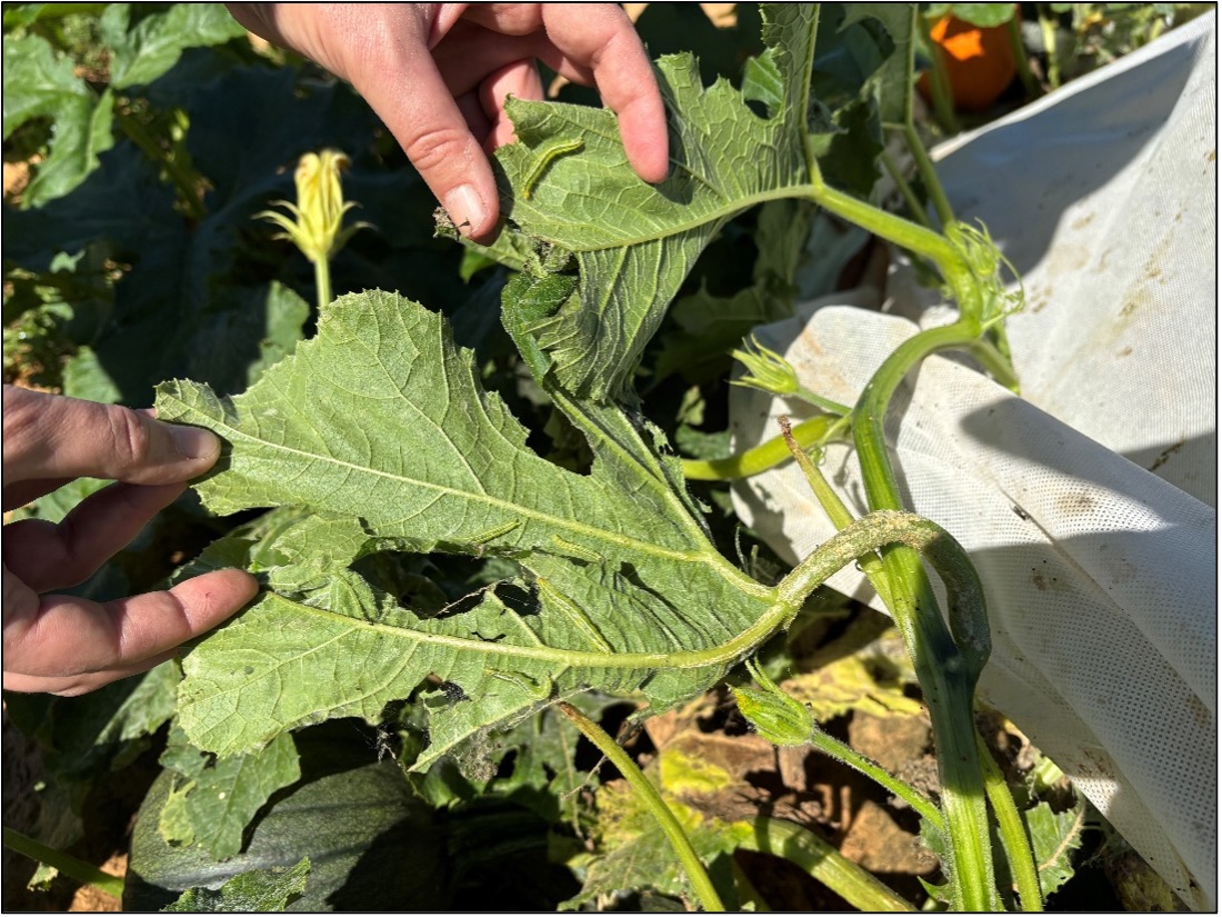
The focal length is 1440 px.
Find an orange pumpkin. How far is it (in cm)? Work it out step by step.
Position in the image: (973, 62)
Edges: (949, 15), (992, 102)
Apparent size = sqrt((992 - 949)^2 + (102 - 15)^2) = 97 px
Physical size: about 6.7 cm
Depth = focal length * physical size / apparent size = 1440 * 6.7 / 97 = 99.5 cm
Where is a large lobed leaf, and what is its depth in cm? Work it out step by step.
Position in the image: (447, 492)
Edges: (202, 492), (759, 615)
Apparent size = sqrt((759 - 202)^2 + (615 - 492)^2) = 570 px
Physical size: about 21.2 cm
Depth = focal length * physical size / apparent size = 1440 * 21.2 / 570 = 53.6 cm
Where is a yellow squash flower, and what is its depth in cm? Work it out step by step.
Position in the image: (317, 207)
Edges: (312, 260), (324, 149)
Apparent size = sqrt((324 - 312)^2 + (260 - 149)^2) = 112 px
Physical size: about 5.4 cm
Depth = focal length * physical size / apparent size = 1440 * 5.4 / 112 = 69.4 cm
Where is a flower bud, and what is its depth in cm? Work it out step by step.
Position in the image: (774, 710)
Edges: (732, 687), (809, 740)
Apparent size = sqrt((809 - 732)^2 + (740 - 687)^2) = 93 px
Physical size: about 3.3 cm
Depth = focal length * physical size / apparent size = 1440 * 3.3 / 93 = 51.1 cm
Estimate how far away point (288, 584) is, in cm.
52.3
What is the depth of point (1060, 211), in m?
0.76
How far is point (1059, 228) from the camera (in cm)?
75.4
